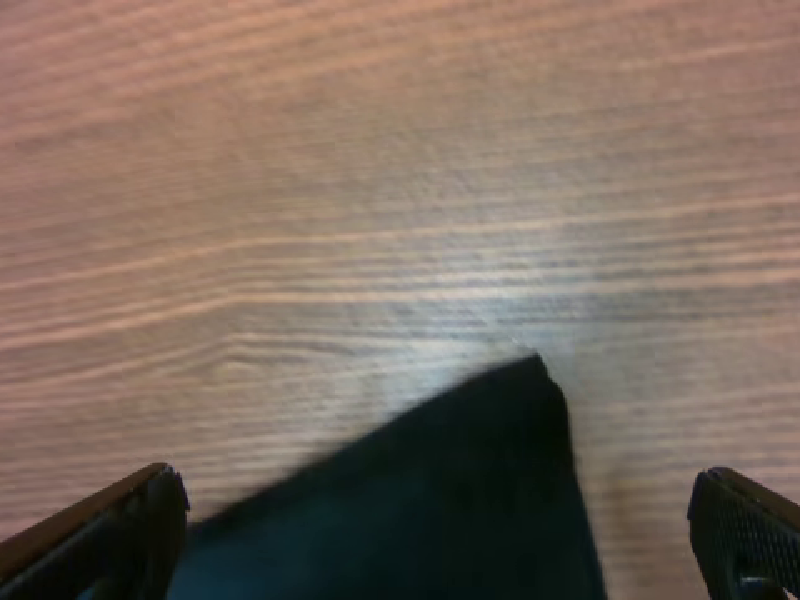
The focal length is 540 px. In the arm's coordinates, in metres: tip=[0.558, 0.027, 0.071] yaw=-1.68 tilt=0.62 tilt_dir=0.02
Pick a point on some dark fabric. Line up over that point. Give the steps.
Dark fabric: at (435, 514)
Spot straight below the gripper: (459, 455)
Error right in the picture ≈ -0.008 m
Error up in the picture ≈ -0.018 m
Picture right, in the arm's axes = (cos(yaw), sin(yaw)) = (cos(-1.68), sin(-1.68)) = (-0.109, -0.994)
Picture up, in the arm's axes = (-sin(yaw), cos(yaw)) = (0.994, -0.109)
Move = error right * picture right + error up * picture up = -0.008 * (-0.109, -0.994) + (-0.018) * (0.994, -0.109) = (-0.017, 0.010) m
New position = tip + move = (0.558, 0.027) + (-0.017, 0.010) = (0.541, 0.037) m
Distance to move = sqrt((-0.017)^2 + 0.010^2) = 0.01972 m
Lined up already (within 0.02 m)? 0.01972 < 0.02, so yes
